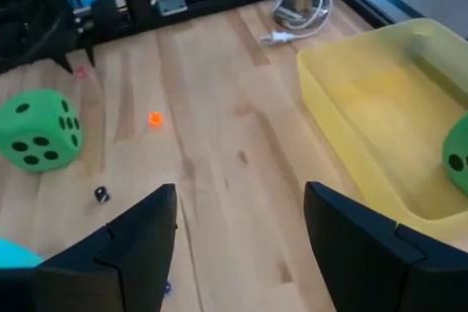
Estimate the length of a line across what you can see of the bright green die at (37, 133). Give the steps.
Physical span ≈ 10.4 cm
Opposite edges: (27, 90), (47, 171)
Apparent span = √((47 − 27)² + (171 − 90)²) = 83 px
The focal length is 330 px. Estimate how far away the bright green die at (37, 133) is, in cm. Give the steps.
Distance from the camera = focal length × physical span ÷ apparent span = 330 × 10.4 ÷ 83 = 41.3 cm
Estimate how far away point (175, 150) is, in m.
0.421
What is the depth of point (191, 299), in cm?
29.9
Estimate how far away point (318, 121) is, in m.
0.403
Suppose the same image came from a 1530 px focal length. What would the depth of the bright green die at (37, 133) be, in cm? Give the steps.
Distance from the camera = focal length × physical span ÷ apparent span = 1530 × 10.4 ÷ 83 = 191.7 cm
